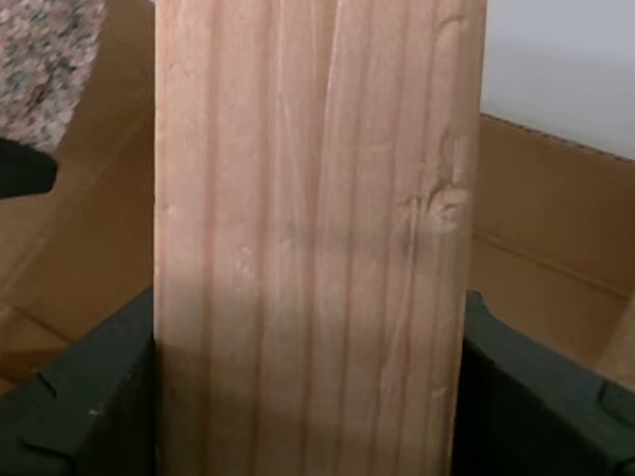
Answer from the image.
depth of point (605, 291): 331 mm
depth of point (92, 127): 315 mm
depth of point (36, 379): 71 mm
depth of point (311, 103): 76 mm
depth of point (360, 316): 81 mm
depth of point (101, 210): 334 mm
